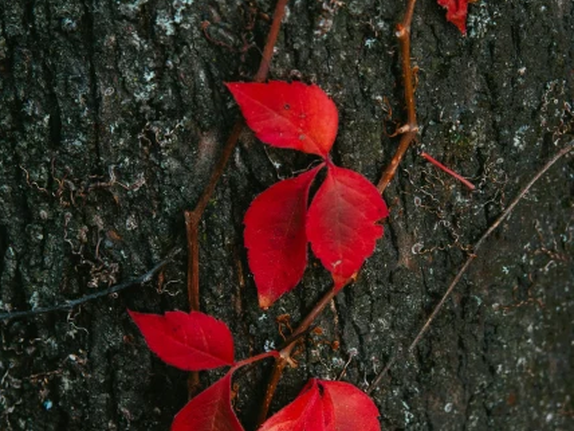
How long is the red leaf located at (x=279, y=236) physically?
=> 59mm
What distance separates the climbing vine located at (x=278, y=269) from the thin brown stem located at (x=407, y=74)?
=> 109mm
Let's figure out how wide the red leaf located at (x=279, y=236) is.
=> 28mm
